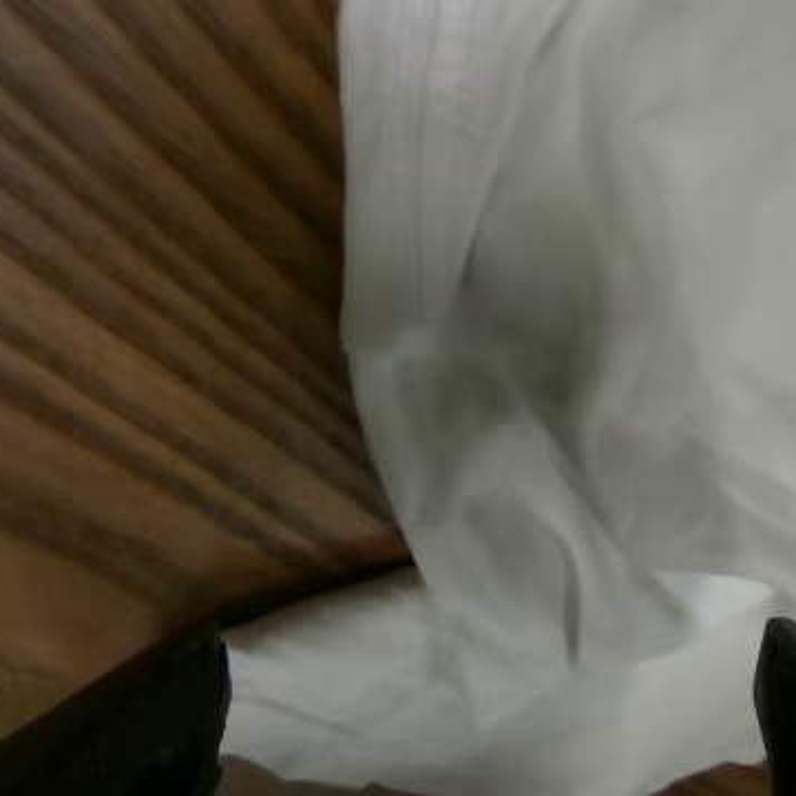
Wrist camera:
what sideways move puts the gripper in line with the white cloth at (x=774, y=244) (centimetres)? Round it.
That's 5 centimetres to the right.

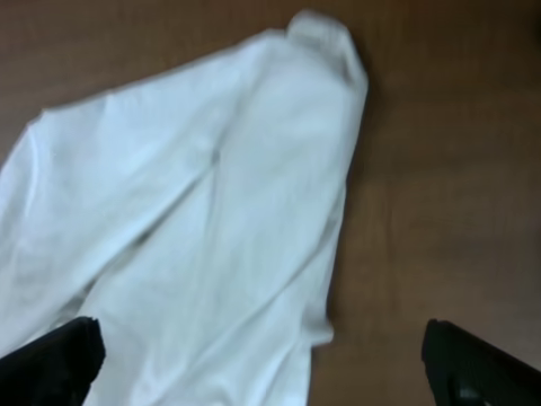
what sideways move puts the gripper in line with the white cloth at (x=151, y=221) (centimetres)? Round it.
That's 8 centimetres to the left.

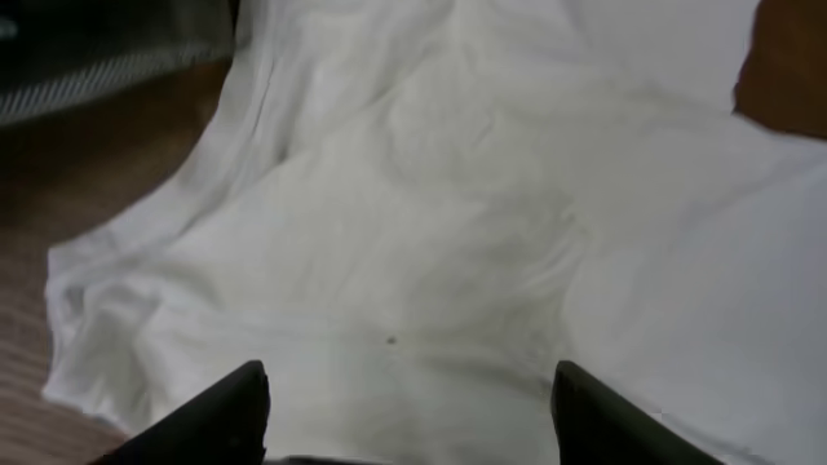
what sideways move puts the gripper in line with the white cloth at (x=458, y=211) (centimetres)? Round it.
That's 3 centimetres to the right.

